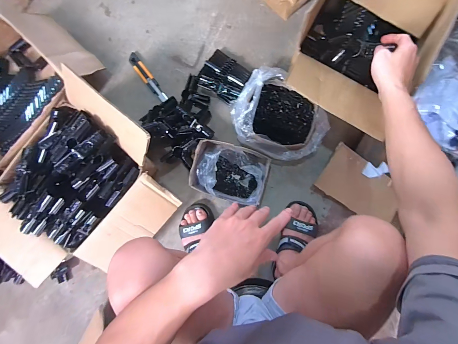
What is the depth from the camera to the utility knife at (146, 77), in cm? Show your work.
Edge pixels: (130, 54), (164, 101)
Physical span across the view ≈ 18.4 cm
Span in pixels = √((164 − 130)² + (101 − 54)²) = 58 px
Focal length ≈ 250 px
Distance = focal length × physical span / span in pixels = 250 × 18.4 / 58 = 79.3 cm
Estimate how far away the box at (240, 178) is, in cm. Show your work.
Edge pixels: (192, 162), (266, 182)
Physical span across the view ≈ 22.5 cm
Span in pixels = √((266 − 192)² + (182 − 162)²) = 77 px
Distance = focal length × physical span / span in pixels = 250 × 22.5 / 77 = 73.1 cm
